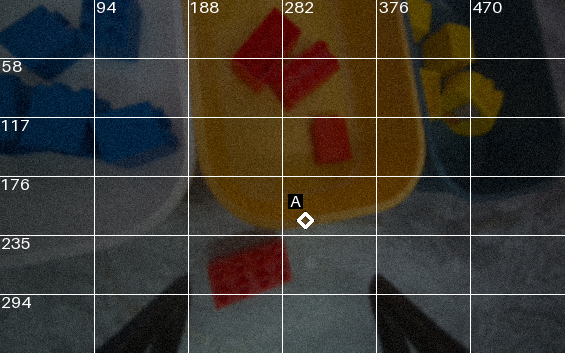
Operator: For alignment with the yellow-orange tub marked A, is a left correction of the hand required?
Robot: nope
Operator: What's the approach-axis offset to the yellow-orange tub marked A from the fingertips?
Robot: 1.5 inches
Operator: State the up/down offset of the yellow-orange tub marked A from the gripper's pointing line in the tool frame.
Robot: up 0.3 inches
